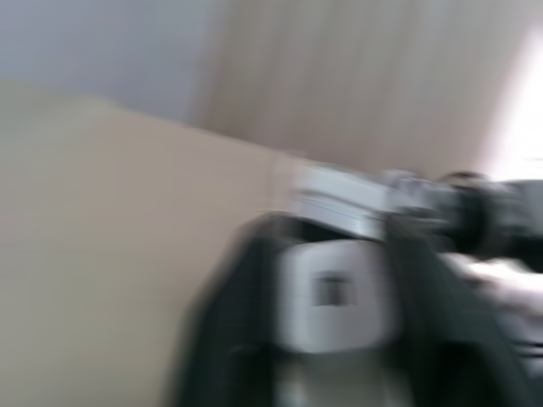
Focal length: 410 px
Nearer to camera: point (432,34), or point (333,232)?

Should be point (333,232).

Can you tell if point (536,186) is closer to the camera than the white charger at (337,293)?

no

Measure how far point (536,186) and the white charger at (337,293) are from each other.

1.1 feet or so.

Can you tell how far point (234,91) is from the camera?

It's about 4.5 feet away.

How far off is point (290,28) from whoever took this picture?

Roughly 4.1 feet.

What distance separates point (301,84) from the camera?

Point (301,84) sits about 4.4 feet away.

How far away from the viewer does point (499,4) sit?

I'd estimate 4.0 feet.

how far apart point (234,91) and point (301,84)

That's roughly 0.7 feet.

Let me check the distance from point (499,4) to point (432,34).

approx 0.8 feet

